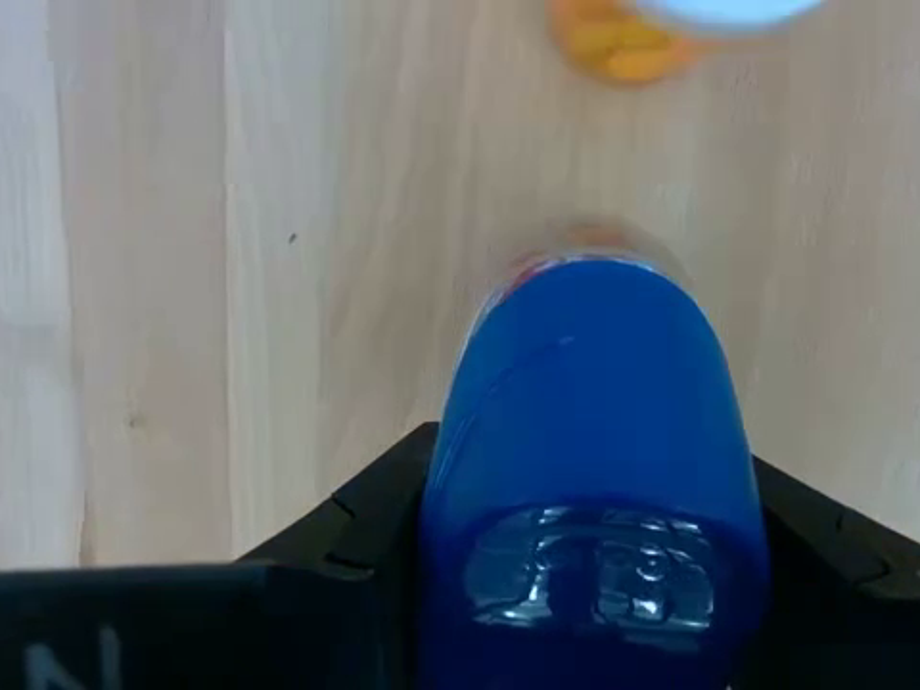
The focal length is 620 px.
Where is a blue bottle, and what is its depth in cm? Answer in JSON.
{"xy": [597, 554], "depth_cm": 6.4}
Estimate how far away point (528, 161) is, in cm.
14.8
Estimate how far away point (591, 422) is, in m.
0.067
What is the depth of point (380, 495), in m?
0.077
